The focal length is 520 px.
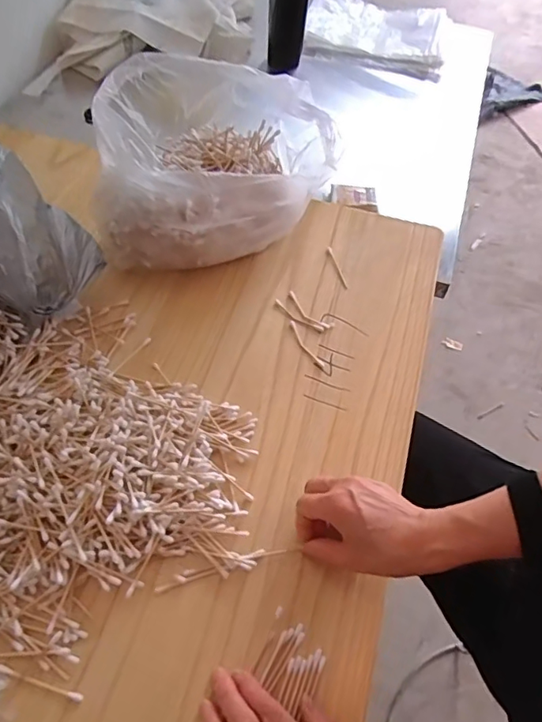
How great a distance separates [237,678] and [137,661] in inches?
3.19

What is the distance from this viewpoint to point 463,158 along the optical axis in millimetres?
1088

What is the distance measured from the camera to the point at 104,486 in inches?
17.42

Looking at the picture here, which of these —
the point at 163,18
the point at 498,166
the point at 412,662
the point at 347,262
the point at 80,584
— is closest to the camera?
the point at 80,584

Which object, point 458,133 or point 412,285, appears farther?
point 458,133

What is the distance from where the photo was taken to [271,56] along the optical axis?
1014 millimetres

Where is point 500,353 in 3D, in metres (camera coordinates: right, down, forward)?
(0.522, -0.017, 1.185)

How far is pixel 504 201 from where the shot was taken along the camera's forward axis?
4.788 ft

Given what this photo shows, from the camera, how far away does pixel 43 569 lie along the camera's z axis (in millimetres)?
435

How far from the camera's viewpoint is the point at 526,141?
159.7 centimetres

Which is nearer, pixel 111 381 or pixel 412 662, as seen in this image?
pixel 111 381

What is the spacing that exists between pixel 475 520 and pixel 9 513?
1.239ft

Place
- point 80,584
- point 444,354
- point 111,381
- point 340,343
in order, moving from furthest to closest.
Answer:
point 444,354 > point 340,343 > point 111,381 > point 80,584

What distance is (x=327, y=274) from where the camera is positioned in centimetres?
64.8

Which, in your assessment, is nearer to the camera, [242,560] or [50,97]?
[242,560]

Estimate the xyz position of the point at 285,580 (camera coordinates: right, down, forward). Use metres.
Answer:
(0.013, 0.188, 0.446)

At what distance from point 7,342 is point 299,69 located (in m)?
0.816

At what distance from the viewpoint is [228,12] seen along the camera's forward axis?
106.4cm

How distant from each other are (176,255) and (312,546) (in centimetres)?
34.7

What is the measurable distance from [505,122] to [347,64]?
859 millimetres

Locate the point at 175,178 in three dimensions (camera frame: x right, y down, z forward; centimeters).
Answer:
(-9.1, -17.4, 49.5)

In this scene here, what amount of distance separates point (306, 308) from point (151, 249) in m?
0.190

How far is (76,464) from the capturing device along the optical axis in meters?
0.462
